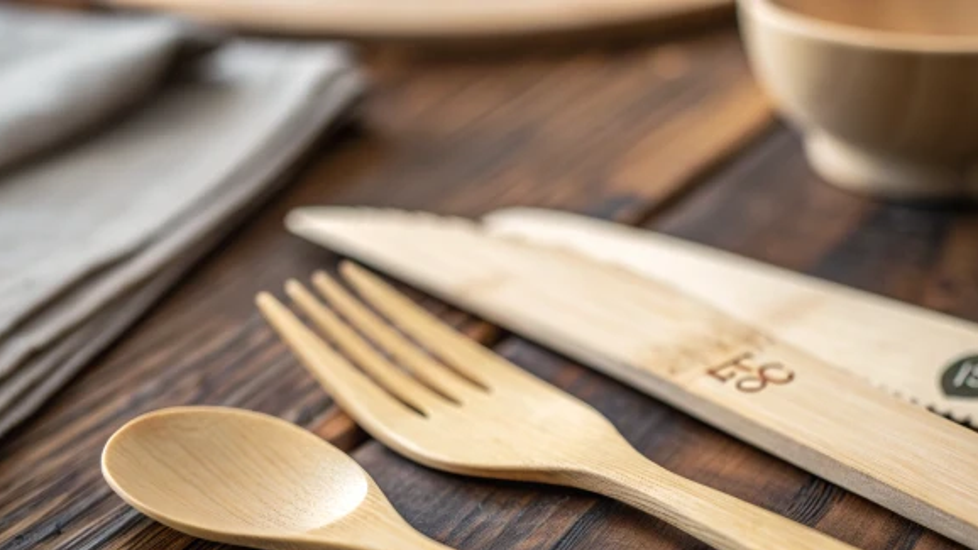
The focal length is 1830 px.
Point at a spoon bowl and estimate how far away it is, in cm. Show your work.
Pixel: (234, 476)
Edges: (102, 456), (379, 496)
Span in the image = √((379 - 102)² + (496 - 456)²) = 280 px
True span ≈ 4.4 cm
Distance from the camera = focal length × true span / span in the image = 1830 × 4.4 / 280 = 28.8 cm
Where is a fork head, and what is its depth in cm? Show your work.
Pixel: (434, 385)
Edges: (261, 293), (593, 462)
Span in the image = √((593 - 261)² + (462 - 293)²) = 373 px
True span ≈ 6.4 cm
Distance from the camera = focal length × true span / span in the image = 1830 × 6.4 / 373 = 31.4 cm
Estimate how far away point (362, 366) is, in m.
0.324
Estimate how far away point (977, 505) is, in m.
0.271
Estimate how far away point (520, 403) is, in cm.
30.7
